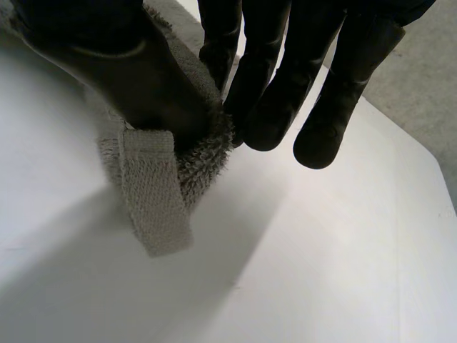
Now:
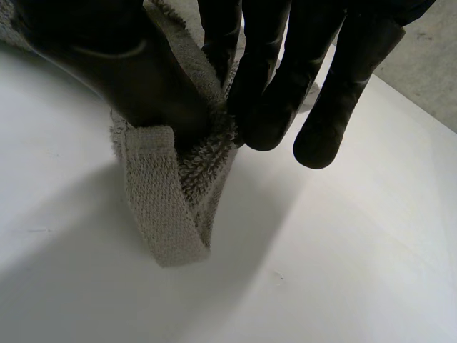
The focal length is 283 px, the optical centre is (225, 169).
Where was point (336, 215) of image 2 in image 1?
[294, 229]
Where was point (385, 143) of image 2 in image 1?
[351, 157]
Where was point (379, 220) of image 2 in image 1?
[334, 233]
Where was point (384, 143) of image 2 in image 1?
[349, 158]
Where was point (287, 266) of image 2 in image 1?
[241, 278]
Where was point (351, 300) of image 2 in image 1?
[299, 309]
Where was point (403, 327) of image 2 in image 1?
[344, 332]
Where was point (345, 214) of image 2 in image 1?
[302, 228]
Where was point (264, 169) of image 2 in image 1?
[228, 187]
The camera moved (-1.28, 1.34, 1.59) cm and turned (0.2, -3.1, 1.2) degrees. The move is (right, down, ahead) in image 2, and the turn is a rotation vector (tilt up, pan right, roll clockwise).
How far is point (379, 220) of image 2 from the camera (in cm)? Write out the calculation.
Same point in image 1: (334, 233)
Lens distortion: small
Corrected for the turn = (334, 233) rotated by (-0.2, 3.1, -1.2) degrees = (353, 233)
Shift in x = 353 - 379 = -26 px
Pixels from centre = 353 - 225 = 128 px
Depth = (focal length * move right - pixels from centre * move ahead) / shift = (283 * (-1.28) - 128 * 1.59) / (-26) = (-362.24 - 203.52) / (-26) = -565.76 / (-26) = 21.8 cm
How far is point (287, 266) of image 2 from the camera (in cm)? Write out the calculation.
Same point in image 1: (241, 278)
Lens distortion: small
Corrected for the turn = (241, 278) rotated by (-0.2, 3.1, -1.2) degrees = (259, 279)
Shift in x = 259 - 287 = -28 px
Pixels from centre = 259 - 225 = 34 px
Depth = (focal length * move right - pixels from centre * move ahead) / shift = (283 * (-1.28) - 34 * 1.59) / (-28) = (-362.24 - 54.06) / (-28) = -416.3 / (-28) = 14.9 cm
